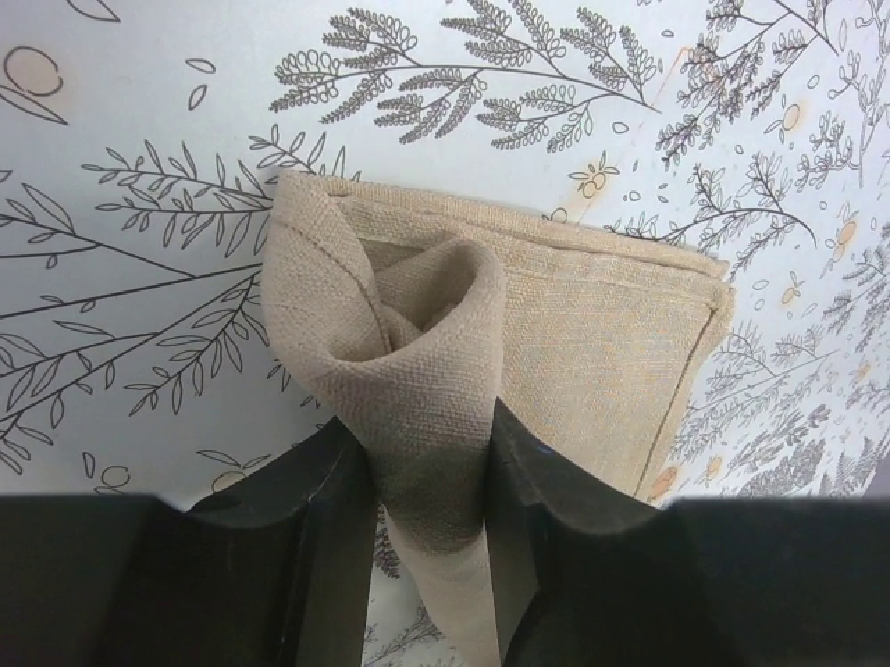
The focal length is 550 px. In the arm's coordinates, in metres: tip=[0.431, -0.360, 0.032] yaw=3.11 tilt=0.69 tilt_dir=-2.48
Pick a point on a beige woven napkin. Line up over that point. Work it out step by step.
Beige woven napkin: pixel (419, 306)
Going straight down, the gripper lands at: (411, 388)
Offset right in the image ≈ -0.002 m
Offset up in the image ≈ 0.029 m
Image right, in the arm's axes = (cos(yaw), sin(yaw)) = (cos(3.11), sin(3.11)) = (-1.000, 0.032)
Image up, in the arm's axes = (-sin(yaw), cos(yaw)) = (-0.032, -1.000)
Move = offset right × image right + offset up × image up = -0.002 × (-1.000, 0.032) + 0.029 × (-0.032, -1.000) = (0.001, -0.029) m
Target = tip + move = (0.431, -0.360) + (0.001, -0.029) = (0.432, -0.389) m
Length of the move = √(0.001² + (-0.029)²) = 0.029 m
Already lined up (within 0.02 m)? 0.029 ≥ 0.02, so no
